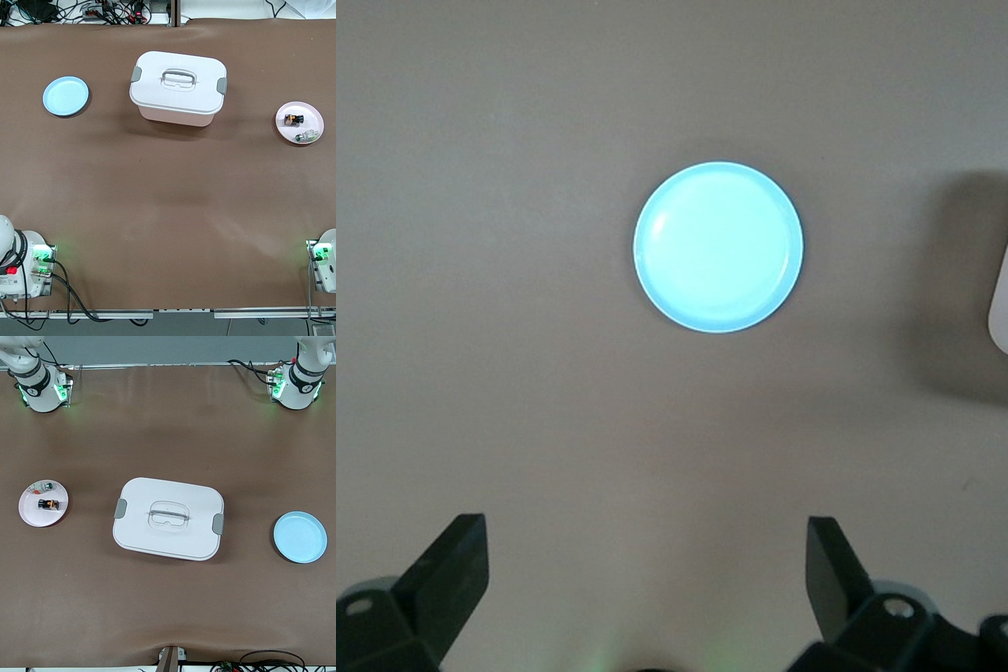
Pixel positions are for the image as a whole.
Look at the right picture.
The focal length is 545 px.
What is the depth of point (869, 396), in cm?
63.9
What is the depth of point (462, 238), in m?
0.624
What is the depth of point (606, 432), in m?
0.657
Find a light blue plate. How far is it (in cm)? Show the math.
Pixel: (719, 248)
Edges: (633, 246), (802, 246)
Size in the image = 802 - 633 = 169 px
Actual size ≈ 18.7 cm
Distance = focal length × actual size / size in the image = 545 × 18.7 / 169 = 60.3 cm
